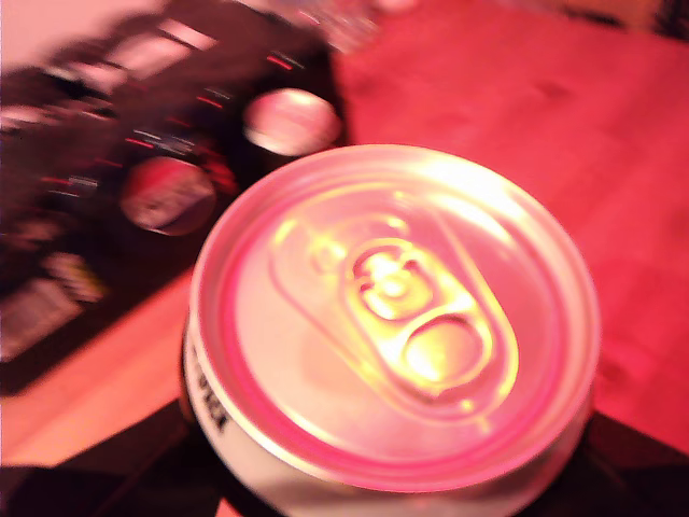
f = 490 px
The camera sees the multipack near [130, 194] at a depth of 14.0 in.
The z-distance from the camera to the spot at [311, 206] is 3.3 in.
The camera's distance to the spot at [148, 259] comes out to 15.1 in.
Of the two, the spot at [602, 373] and the spot at [170, 251], the farther is the spot at [170, 251].
Relative to the camera, the spot at [320, 85] sits at a depth of 16.7 in.
Going straight from the spot at [170, 251] to the multipack near [130, 194] covers 2.3 in.
The estimated distance from the spot at [602, 373] to the spot at [444, 245] is 11.2 in.
Taking depth into account, the spot at [311, 206] and the spot at [148, 259] are 13.3 in apart.
